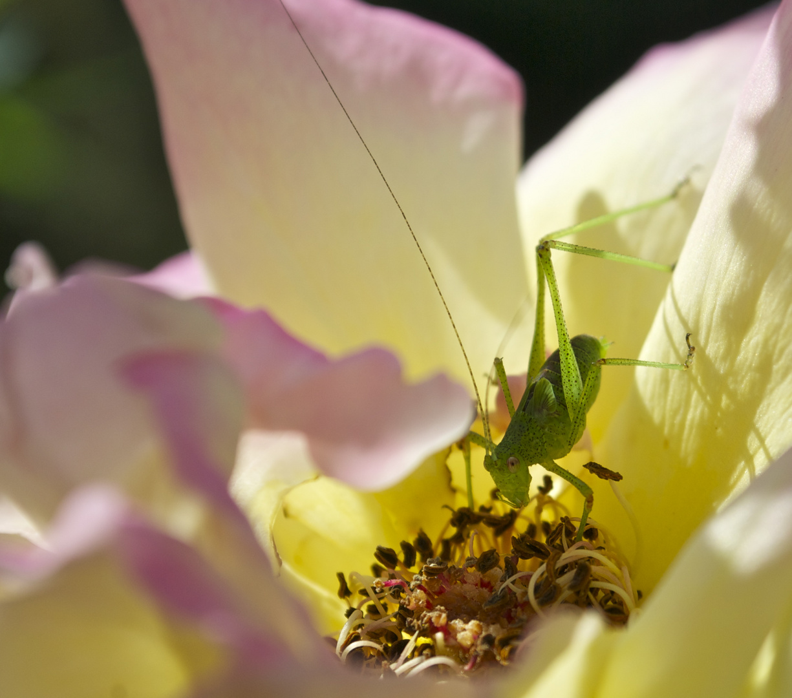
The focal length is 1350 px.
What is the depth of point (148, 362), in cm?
5.8
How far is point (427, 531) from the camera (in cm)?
8.8
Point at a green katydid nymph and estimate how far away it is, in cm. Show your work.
Position in the image: (558, 384)
Edges: (513, 505), (621, 211)
Span in the image = √((621 − 513)² + (505 − 211)²) = 313 px
True span ≈ 2.1 cm
Depth = focal length × true span ÷ span in the image = 1350 × 2.1 ÷ 313 = 9.1 cm
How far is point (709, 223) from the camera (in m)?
0.075
